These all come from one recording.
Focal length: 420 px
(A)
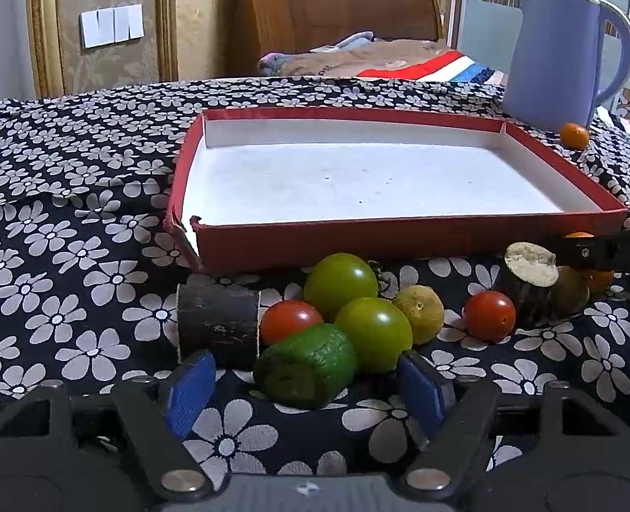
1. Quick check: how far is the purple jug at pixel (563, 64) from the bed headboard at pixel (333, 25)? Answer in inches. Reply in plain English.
Somewhere around 45.9 inches.
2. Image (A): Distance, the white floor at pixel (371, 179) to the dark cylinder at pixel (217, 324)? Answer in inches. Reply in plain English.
Estimated: 8.1 inches.
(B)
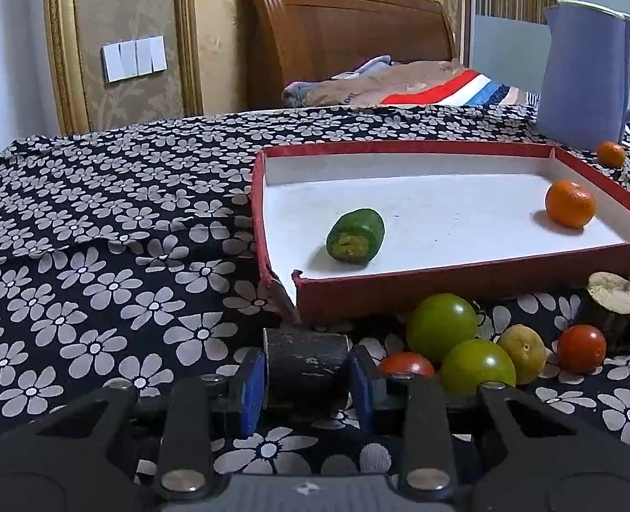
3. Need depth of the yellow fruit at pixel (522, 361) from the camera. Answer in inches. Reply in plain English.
The depth is 6.8 inches.
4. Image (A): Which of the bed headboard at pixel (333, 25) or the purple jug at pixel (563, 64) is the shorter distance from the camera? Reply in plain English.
The purple jug, I think.
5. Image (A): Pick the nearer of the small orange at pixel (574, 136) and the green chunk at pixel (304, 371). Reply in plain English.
The nearer one is the green chunk.
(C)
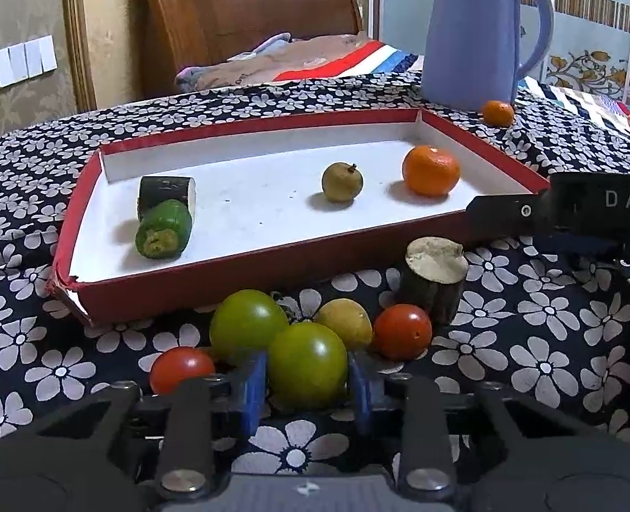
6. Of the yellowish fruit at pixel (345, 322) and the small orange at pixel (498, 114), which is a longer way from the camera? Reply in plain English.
The small orange is further.
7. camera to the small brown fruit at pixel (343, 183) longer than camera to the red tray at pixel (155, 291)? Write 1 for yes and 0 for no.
1
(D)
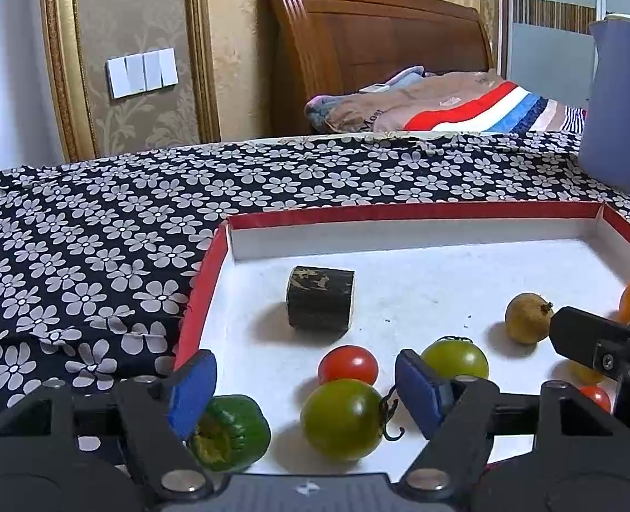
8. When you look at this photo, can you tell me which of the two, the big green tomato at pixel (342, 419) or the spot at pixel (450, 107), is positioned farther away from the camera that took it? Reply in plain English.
The spot at pixel (450, 107) lies farther out.
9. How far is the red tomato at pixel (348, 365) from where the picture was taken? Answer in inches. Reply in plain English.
Estimated at 7.2 inches.
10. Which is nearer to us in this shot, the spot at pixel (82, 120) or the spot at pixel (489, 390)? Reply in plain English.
Going with the spot at pixel (489, 390).
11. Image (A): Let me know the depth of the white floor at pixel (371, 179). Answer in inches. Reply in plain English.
Roughly 12.8 inches.
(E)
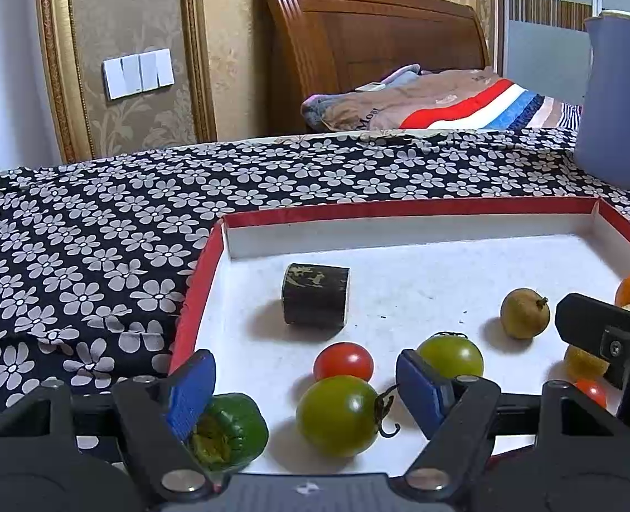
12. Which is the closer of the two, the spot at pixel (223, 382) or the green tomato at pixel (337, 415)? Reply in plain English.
Should be the green tomato at pixel (337, 415).
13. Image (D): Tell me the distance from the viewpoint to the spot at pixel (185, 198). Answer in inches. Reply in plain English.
Looks like 15.9 inches.
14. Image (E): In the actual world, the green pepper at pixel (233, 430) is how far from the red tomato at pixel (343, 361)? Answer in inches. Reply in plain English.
Estimated: 2.5 inches.
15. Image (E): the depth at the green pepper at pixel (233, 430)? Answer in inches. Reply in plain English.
Roughly 5.5 inches from the viewpoint.
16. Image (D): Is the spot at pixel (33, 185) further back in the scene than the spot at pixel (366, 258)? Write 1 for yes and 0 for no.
1
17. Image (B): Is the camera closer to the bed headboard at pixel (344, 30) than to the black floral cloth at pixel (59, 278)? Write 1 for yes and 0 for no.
0
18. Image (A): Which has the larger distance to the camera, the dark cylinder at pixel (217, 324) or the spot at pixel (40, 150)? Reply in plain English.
The spot at pixel (40, 150) is further.
